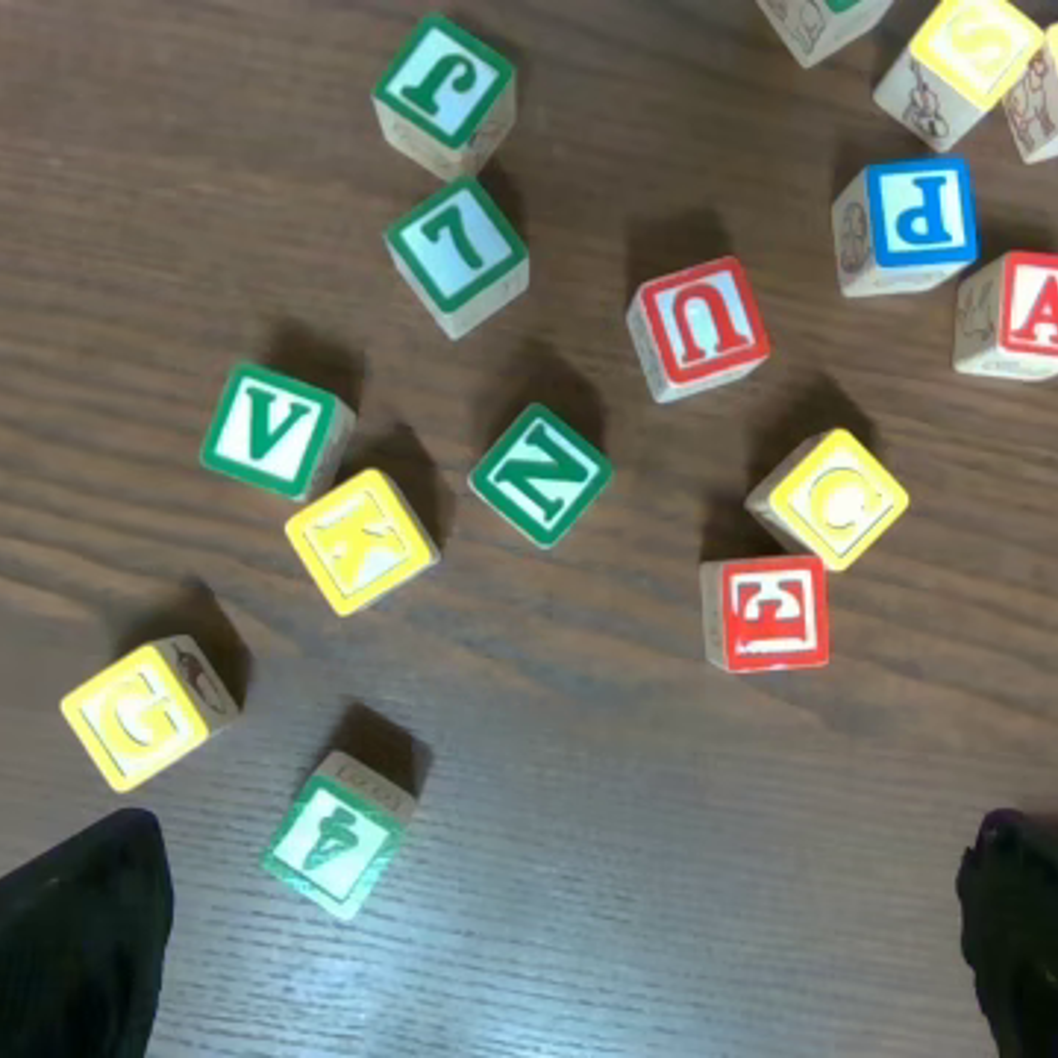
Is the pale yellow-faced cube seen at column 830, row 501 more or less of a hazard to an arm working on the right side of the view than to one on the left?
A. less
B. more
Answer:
B
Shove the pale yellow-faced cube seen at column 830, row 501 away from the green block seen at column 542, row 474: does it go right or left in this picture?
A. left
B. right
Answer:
B
